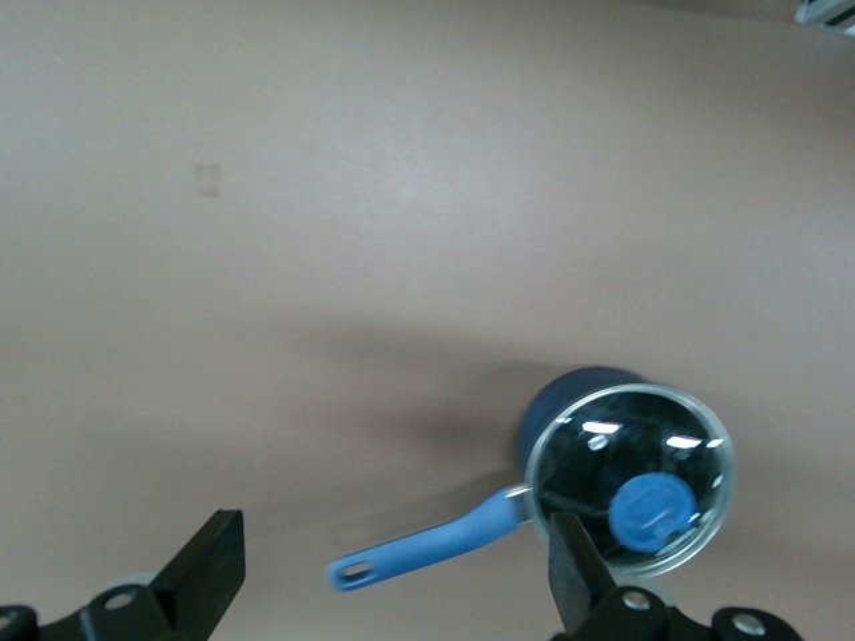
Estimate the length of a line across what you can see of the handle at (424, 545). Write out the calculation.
Actual span ≈ 17.0 cm
Endpoints: (331, 585), (521, 505)
Span in the image = sqrt((521 - 331)^2 + (585 - 505)^2) = 206 px
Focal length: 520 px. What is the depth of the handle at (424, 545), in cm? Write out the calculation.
Distance = focal length * actual span / span in the image = 520 * 17.0 / 206 = 42.9 cm
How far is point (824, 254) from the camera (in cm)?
48.0
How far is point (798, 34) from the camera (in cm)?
45.1
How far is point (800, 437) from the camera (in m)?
0.506
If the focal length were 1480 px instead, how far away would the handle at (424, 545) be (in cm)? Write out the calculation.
Distance = focal length * actual span / span in the image = 1480 * 17.0 / 206 = 122.1 cm
